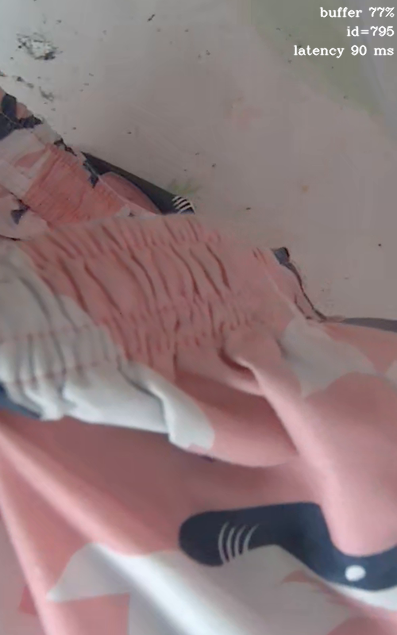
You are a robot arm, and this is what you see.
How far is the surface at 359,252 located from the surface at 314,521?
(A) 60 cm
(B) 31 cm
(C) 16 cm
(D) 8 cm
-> (B)
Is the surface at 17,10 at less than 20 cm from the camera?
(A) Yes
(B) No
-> (B)
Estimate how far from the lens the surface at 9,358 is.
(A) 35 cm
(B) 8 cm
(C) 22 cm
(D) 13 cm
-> (B)
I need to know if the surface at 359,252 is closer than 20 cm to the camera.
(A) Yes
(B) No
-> (B)
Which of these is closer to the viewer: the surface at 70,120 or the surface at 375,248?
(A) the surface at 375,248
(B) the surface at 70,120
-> (B)
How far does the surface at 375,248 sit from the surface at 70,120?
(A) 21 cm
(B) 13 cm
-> (A)
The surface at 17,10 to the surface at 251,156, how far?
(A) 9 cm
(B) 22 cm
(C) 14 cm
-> (C)
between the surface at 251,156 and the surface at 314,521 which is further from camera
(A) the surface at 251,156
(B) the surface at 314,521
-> (A)
